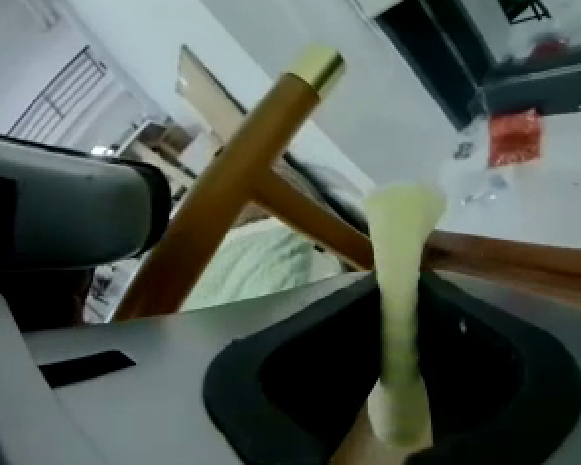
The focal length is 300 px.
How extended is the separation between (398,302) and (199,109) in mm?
1268

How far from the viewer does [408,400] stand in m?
0.11

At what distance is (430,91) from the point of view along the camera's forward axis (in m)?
0.53

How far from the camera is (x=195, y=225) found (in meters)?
0.14

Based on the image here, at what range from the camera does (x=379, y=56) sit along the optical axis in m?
0.47

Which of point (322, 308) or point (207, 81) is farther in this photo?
point (207, 81)

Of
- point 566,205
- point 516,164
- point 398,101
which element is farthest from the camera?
point 398,101

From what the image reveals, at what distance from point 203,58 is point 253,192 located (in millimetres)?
624

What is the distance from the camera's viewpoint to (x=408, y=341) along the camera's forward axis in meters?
0.10

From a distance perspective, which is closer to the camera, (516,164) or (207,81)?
(516,164)

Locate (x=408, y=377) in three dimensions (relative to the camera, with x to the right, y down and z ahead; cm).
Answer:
(3.8, 5.4, 10.3)

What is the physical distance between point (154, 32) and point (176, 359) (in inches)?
38.75

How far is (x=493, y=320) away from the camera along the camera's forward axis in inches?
2.52

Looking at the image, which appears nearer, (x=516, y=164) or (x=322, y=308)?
(x=322, y=308)

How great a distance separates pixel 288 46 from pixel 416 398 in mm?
479

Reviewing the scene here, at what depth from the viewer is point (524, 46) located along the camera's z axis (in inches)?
21.08

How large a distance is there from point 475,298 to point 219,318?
0.07 meters

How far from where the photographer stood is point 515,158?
436 millimetres

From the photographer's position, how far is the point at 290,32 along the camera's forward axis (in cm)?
41.7

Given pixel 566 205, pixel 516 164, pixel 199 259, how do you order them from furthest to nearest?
pixel 516 164 > pixel 566 205 > pixel 199 259

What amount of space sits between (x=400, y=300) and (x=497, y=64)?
0.82m

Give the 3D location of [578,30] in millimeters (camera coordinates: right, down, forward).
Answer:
(694, -463, 386)

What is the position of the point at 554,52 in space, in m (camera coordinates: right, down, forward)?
(0.609, -0.395, 0.425)
